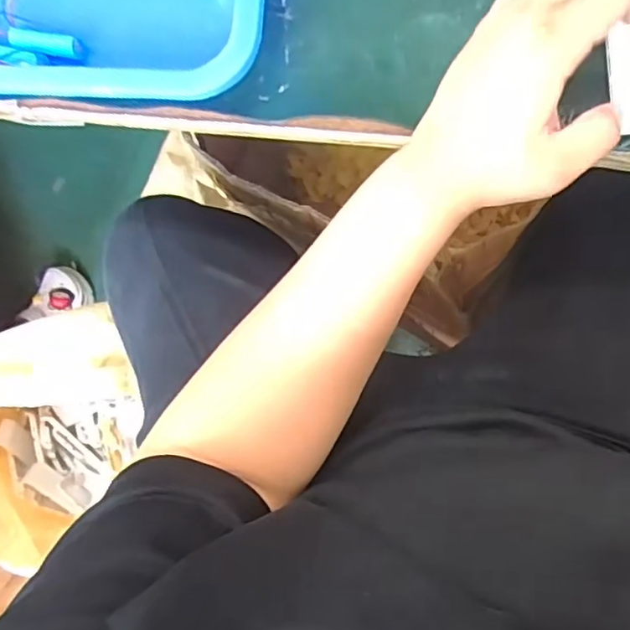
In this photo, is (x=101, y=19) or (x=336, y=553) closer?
(x=336, y=553)

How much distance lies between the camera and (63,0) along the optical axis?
461mm

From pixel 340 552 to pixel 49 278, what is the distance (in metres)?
1.148

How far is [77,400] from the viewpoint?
0.771 meters

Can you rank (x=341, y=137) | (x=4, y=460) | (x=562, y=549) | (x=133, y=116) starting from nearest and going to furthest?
(x=562, y=549) → (x=341, y=137) → (x=133, y=116) → (x=4, y=460)

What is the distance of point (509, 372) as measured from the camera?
0.489 meters

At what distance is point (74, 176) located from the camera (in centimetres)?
132.9

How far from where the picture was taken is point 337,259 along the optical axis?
0.345 m

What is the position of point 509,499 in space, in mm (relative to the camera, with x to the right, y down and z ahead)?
(113, 107, 295)

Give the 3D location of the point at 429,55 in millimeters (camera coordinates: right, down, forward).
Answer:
(79, -166, 385)

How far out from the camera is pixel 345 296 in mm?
336

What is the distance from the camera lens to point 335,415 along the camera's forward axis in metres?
0.368

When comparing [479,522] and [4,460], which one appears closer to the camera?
[479,522]

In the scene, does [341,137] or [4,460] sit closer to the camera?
[341,137]

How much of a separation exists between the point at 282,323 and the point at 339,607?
6.81 inches

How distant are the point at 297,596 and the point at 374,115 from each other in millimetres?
305

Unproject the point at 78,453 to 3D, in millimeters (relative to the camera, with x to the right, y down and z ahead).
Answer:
(-322, 200, 812)

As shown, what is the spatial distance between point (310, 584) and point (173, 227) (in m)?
0.393

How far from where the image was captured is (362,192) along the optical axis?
353mm

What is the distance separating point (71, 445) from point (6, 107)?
19.18 inches

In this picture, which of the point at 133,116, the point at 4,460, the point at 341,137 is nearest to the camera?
the point at 341,137

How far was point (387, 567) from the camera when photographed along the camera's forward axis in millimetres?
250

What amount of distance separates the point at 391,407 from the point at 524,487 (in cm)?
15.7
